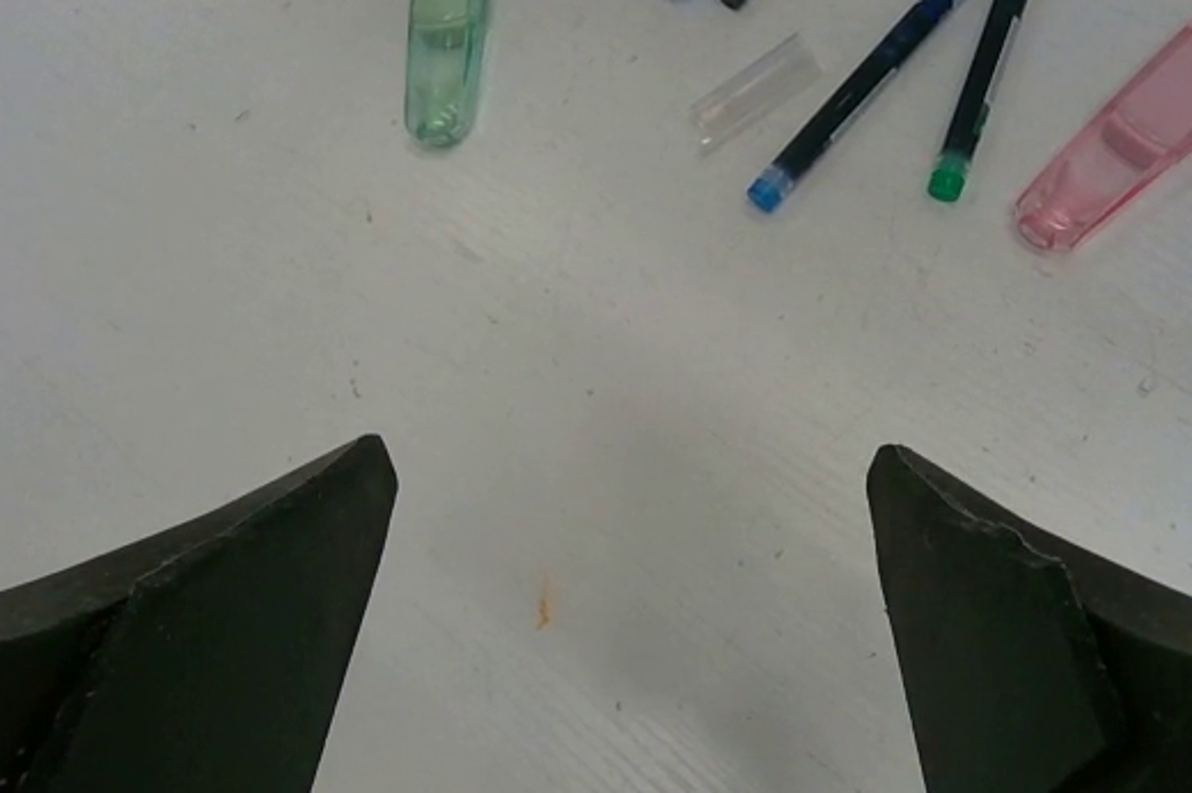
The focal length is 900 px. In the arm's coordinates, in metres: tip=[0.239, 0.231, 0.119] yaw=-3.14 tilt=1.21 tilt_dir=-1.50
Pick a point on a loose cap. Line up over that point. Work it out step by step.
Loose cap: at (753, 88)
Going straight down, the gripper lands at: (709, 541)
Gap right in the image: about 0.016 m
Gap up in the image: about 0.132 m
Image right, in the arm's axes = (cos(yaw), sin(yaw)) = (cos(-3.14), sin(-3.14)) = (-1.000, -0.002)
Image up, in the arm's axes = (-sin(yaw), cos(yaw)) = (0.002, -1.000)
Move = gap right * image right + gap up * image up = 0.016 * (-1.000, -0.002) + 0.132 * (0.002, -1.000) = (-0.016, -0.132) m
New position = tip + move = (0.239, 0.231) + (-0.016, -0.132) = (0.223, 0.099) m
Distance to move = sqrt((-0.016)^2 + (-0.132)^2) = 0.133 m
Lined up before the move (within 0.02 m)? 0.133 >= 0.02, so no
